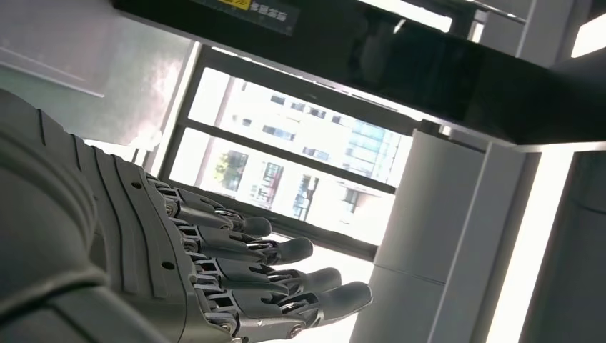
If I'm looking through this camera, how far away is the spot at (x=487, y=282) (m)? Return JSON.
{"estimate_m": 2.040}
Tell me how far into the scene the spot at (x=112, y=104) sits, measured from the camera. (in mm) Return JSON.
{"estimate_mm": 626}
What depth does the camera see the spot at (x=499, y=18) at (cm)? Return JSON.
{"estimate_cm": 227.0}
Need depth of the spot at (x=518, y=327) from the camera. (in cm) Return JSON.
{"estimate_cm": 125.1}
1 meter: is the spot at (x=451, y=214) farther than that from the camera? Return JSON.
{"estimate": true}
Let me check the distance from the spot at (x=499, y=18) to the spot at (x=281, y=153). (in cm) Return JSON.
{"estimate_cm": 190.9}
